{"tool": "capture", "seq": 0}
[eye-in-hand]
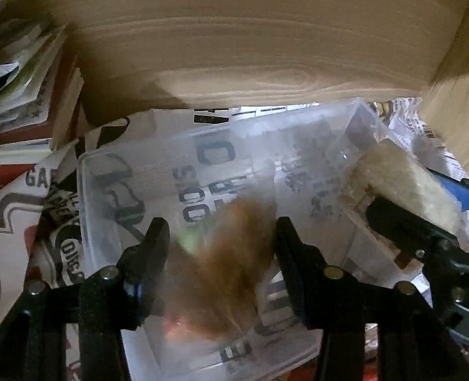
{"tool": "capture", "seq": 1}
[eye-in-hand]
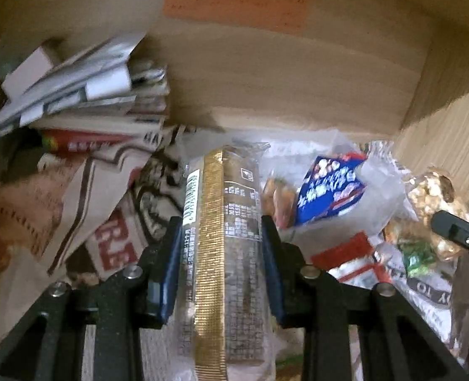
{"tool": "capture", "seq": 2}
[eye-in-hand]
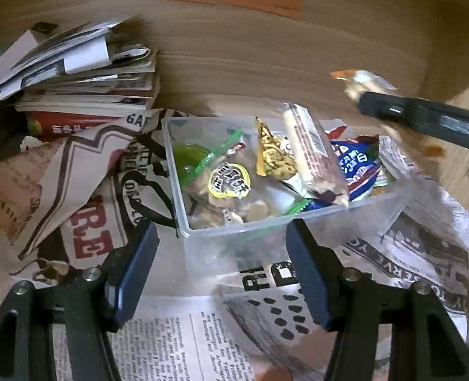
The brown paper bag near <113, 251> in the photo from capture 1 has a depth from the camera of 239 mm.
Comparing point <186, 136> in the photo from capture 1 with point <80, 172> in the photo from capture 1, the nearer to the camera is point <80, 172> in the photo from capture 1.
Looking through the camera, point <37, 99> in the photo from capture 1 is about 165 mm away.
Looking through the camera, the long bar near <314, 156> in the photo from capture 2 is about 196 mm away.
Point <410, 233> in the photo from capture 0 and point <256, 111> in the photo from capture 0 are 229 mm apart.
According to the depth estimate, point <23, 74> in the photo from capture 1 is 198 mm from the camera.
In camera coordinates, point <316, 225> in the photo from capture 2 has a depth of 205 mm.
